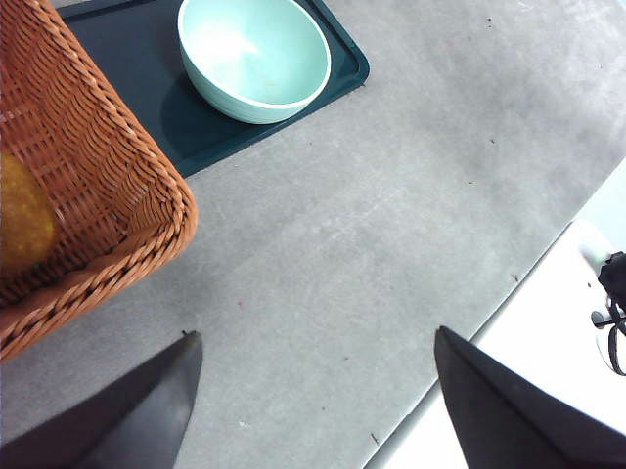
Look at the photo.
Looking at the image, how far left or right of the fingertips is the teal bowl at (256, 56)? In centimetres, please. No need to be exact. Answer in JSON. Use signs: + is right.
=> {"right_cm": -6}
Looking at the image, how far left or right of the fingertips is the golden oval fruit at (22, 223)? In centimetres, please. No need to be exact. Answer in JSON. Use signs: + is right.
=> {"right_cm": -16}
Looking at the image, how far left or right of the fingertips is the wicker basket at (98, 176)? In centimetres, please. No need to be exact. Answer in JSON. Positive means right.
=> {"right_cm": -15}
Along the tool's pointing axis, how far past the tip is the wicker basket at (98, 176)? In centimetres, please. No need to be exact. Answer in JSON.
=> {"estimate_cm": 19}
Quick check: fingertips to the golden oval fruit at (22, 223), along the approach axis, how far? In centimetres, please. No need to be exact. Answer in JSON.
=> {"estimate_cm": 12}
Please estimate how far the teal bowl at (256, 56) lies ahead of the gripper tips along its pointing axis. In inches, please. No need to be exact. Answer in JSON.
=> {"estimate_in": 13}
